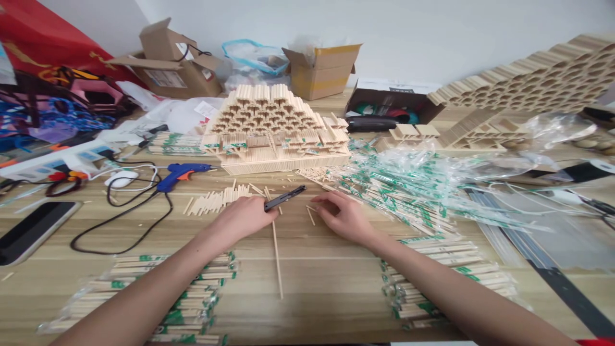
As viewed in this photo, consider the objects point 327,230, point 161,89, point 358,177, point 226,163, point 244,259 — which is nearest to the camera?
point 244,259

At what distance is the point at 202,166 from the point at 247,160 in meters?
0.142

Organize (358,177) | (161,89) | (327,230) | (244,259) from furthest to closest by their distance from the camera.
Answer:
(161,89) → (358,177) → (327,230) → (244,259)

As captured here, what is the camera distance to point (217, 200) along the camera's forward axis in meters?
0.364

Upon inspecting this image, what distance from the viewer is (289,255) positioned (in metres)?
0.291

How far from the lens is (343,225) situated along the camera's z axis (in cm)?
27.7

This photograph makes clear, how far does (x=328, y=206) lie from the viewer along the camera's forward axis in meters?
0.344

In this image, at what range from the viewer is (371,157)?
44.4 cm

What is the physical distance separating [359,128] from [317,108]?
0.247m

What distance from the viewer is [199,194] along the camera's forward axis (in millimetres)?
380

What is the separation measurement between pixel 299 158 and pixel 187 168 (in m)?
0.304

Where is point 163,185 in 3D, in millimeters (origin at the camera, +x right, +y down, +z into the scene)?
(-330, 42, 369)

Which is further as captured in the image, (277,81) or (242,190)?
(277,81)

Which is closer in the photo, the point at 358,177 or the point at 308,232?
the point at 308,232

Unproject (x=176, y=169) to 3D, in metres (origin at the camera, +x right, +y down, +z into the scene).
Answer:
(-0.330, -0.009, 0.407)

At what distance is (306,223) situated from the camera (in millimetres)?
336

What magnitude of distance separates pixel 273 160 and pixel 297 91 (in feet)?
2.004

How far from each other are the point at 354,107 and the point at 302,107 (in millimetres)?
534

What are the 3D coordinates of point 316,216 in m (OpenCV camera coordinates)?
(0.036, 0.134, 0.350)

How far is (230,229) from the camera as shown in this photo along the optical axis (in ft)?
0.778

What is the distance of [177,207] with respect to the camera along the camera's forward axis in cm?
35.7

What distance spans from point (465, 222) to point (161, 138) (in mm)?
876

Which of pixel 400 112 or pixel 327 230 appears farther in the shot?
pixel 400 112
